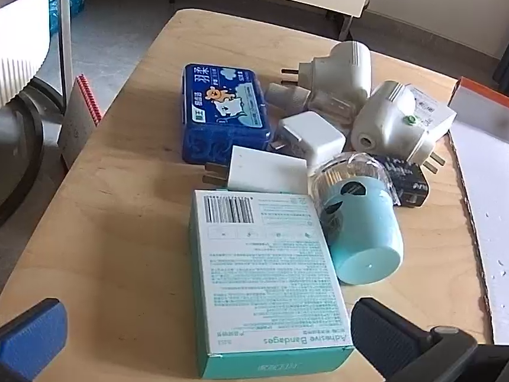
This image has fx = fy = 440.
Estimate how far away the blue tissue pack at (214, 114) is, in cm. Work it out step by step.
Physical size ≈ 5.9 cm
Endpoints: (182, 114), (266, 114)
Size in the image = 266 - 182 = 84 px
Distance = focal length * physical size / size in the image = 440 * 5.9 / 84 = 30.9 cm
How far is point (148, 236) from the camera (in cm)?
25.1
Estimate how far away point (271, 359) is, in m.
0.182
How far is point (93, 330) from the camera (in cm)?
20.5
